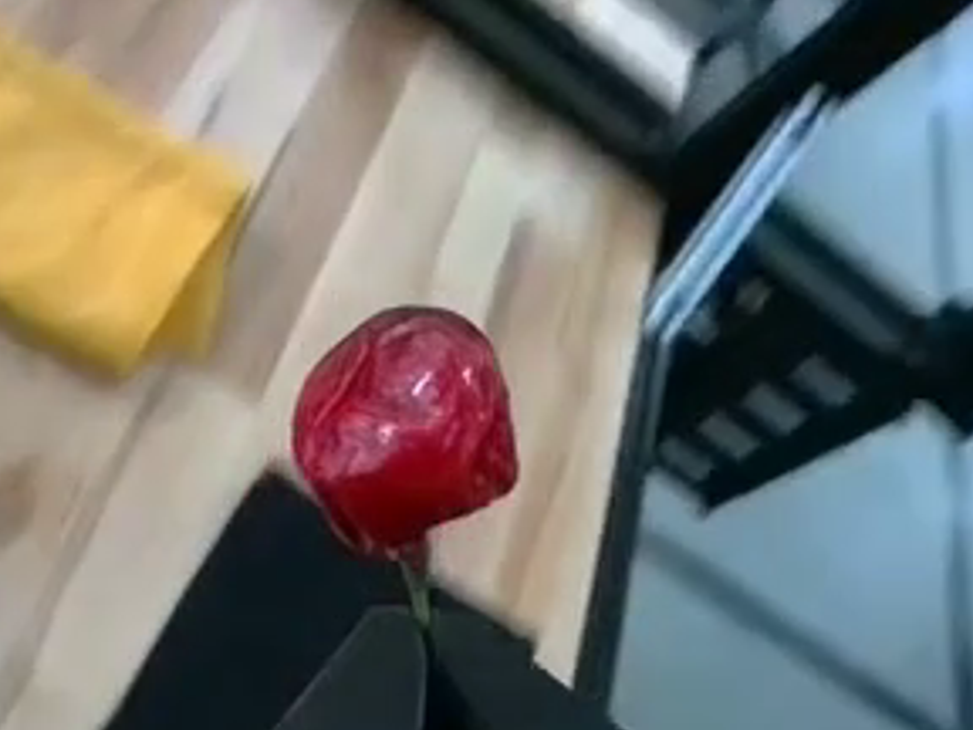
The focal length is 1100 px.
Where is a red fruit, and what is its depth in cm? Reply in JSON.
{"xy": [403, 410], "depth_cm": 10.1}
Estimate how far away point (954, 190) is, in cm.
307.8
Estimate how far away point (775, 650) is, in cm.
193.3
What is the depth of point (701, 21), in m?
0.824
